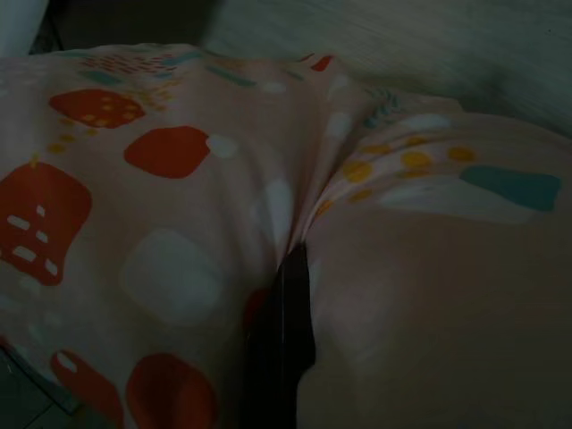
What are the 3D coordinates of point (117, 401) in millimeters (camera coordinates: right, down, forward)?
(-35, 39, 74)

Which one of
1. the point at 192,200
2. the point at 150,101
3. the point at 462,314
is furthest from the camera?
the point at 150,101

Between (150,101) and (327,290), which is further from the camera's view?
(150,101)

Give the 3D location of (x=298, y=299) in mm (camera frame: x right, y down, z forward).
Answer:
(3, 19, 78)

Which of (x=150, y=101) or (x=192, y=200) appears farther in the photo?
(x=150, y=101)

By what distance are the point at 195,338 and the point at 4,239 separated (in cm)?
6.0

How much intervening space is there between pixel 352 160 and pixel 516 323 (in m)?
0.07

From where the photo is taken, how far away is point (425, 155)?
10.5cm

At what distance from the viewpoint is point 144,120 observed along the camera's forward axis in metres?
0.12

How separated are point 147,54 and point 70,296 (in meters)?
0.14

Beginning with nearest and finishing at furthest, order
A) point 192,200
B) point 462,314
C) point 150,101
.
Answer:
point 462,314, point 192,200, point 150,101

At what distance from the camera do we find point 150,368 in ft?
0.24

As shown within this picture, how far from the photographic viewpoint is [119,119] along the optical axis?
117 millimetres

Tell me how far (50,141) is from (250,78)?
8.6cm

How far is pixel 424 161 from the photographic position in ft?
0.34

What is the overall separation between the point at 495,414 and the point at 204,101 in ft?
0.39

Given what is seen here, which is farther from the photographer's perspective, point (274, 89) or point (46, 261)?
point (274, 89)

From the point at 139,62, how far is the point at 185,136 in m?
0.09

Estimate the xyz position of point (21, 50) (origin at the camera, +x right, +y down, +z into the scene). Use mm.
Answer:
(-325, -196, 442)

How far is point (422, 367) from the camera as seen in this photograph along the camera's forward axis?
2.42 inches

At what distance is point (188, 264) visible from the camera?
8.1cm

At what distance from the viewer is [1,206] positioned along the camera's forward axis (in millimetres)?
93

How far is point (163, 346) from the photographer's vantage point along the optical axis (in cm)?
7.3
